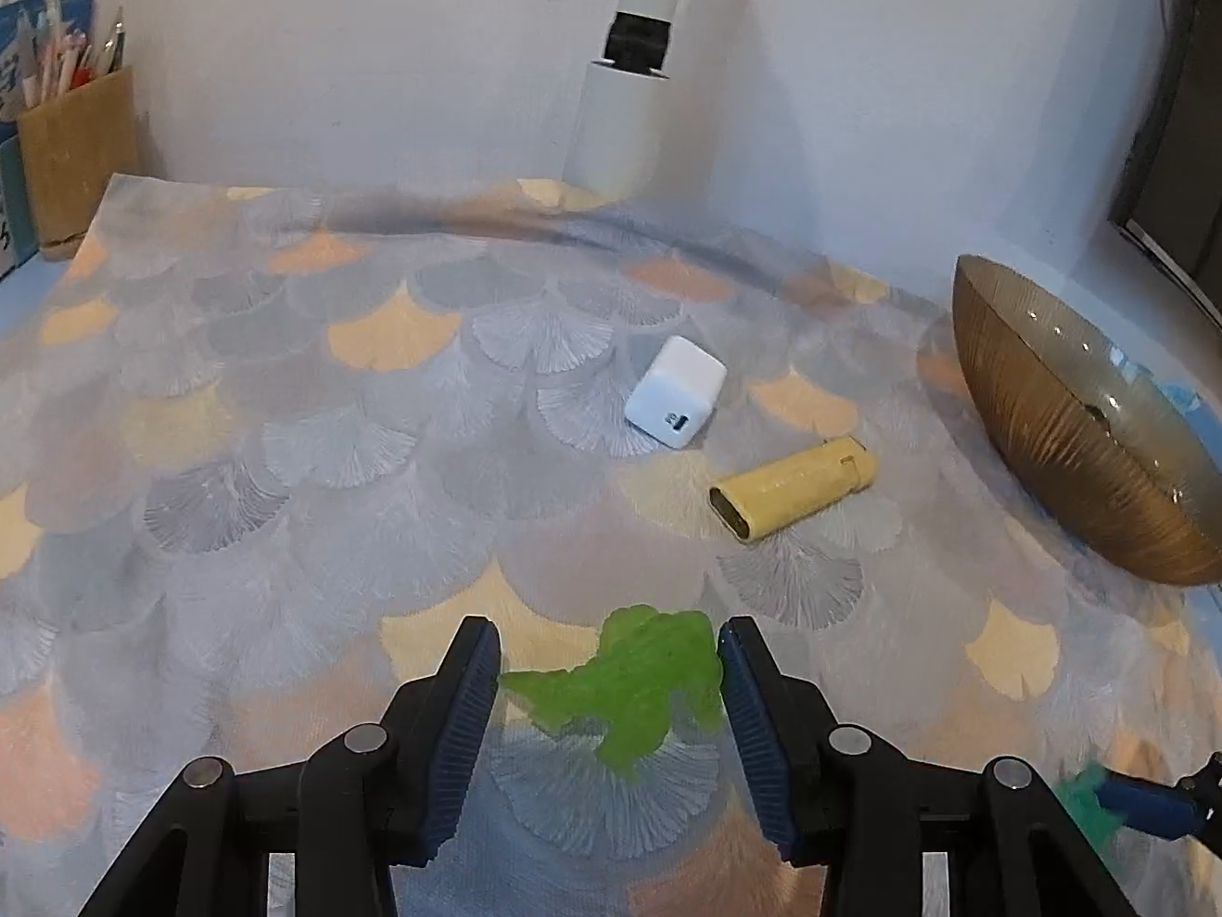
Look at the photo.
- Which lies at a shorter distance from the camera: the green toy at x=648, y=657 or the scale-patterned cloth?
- The green toy.
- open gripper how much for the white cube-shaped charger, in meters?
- About 0.027 meters.
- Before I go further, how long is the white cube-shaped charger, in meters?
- About 0.038 meters.
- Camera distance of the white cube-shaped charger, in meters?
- About 0.197 meters.
